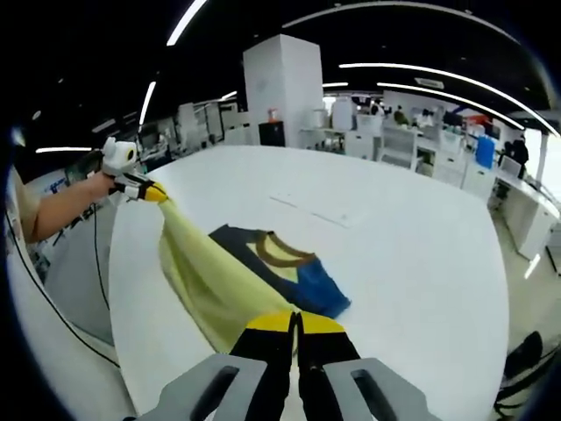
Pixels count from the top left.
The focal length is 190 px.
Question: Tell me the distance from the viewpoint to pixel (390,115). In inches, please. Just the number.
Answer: 158.6

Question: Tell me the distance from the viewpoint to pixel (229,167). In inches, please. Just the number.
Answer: 37.4

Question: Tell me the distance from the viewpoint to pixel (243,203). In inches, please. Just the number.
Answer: 22.3

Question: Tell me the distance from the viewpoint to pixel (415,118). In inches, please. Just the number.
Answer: 148.0

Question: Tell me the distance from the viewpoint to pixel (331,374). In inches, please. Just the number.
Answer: 1.9

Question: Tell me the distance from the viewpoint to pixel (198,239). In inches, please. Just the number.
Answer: 9.8

